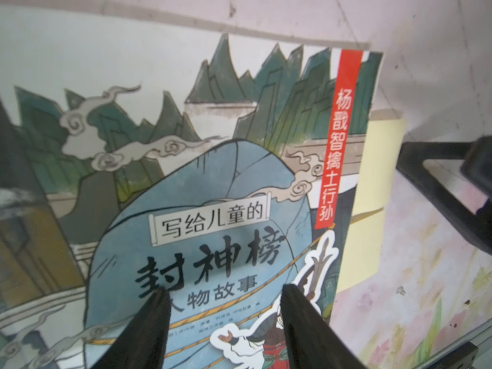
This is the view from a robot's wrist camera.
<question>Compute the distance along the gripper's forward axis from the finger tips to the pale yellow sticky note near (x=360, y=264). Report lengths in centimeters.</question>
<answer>4.0</answer>
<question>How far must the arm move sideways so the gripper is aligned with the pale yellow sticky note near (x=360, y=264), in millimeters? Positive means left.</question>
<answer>-92</answer>
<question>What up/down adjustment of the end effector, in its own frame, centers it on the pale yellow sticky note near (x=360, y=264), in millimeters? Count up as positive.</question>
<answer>-24</answer>
